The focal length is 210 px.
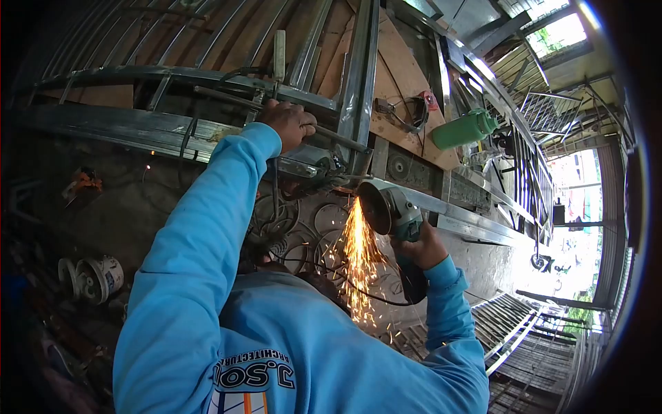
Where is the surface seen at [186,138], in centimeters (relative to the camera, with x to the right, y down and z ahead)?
(-23.8, -10.8, 31.8)

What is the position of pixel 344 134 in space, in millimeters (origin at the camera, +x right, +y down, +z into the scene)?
(54, -136, 432)

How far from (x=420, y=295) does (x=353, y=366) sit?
253mm

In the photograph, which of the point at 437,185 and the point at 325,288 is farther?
the point at 437,185

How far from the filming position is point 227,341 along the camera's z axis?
18.2 centimetres

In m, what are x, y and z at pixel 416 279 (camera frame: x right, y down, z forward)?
(0.193, 0.160, 0.365)

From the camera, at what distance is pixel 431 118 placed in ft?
2.10

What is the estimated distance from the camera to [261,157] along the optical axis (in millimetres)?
298

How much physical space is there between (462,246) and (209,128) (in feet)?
6.80

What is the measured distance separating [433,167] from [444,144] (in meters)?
0.11

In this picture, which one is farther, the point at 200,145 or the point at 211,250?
the point at 200,145

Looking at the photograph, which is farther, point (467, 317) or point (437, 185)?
point (437, 185)

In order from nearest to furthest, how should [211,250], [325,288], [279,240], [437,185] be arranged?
[211,250] → [325,288] → [437,185] → [279,240]

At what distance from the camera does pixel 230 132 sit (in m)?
0.36

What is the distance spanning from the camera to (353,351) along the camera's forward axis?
212mm

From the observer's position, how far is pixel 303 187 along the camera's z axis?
0.41 meters

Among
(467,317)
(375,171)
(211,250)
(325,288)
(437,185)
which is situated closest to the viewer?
(211,250)

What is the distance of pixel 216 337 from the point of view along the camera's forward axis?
0.527 feet

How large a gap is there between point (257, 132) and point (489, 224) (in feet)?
3.29

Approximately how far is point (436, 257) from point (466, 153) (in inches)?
28.06

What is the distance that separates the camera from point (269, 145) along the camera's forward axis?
12.19 inches

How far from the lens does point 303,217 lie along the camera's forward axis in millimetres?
1246

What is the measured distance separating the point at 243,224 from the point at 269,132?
144 millimetres
